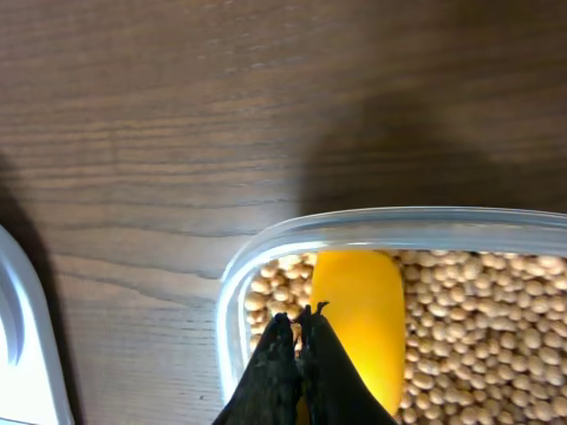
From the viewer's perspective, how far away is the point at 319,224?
0.432 feet

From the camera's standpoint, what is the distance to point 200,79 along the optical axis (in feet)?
0.643

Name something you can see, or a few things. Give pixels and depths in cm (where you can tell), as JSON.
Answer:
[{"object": "scale", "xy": [17, 319], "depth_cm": 23.4}, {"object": "scoop", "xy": [365, 301]}, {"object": "beans", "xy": [501, 337], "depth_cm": 16.4}]

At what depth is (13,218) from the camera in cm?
24.6

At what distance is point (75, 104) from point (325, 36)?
0.144 metres

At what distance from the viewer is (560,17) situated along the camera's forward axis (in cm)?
15.6

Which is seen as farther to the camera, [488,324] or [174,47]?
[174,47]

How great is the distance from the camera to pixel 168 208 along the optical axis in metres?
0.219

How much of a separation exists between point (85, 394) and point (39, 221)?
0.131m

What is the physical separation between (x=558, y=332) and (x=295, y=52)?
0.166 m

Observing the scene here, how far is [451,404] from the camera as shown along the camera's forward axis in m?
0.164

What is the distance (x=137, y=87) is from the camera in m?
0.205

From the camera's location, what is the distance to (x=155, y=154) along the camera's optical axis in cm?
21.2

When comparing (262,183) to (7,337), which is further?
(7,337)

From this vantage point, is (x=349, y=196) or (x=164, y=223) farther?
(x=164, y=223)

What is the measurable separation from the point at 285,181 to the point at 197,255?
7.0 cm

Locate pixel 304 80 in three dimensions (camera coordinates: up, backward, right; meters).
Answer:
(0.064, -0.185, 0.010)

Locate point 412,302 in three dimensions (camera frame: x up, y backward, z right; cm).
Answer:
(-3.9, -16.5, 5.6)
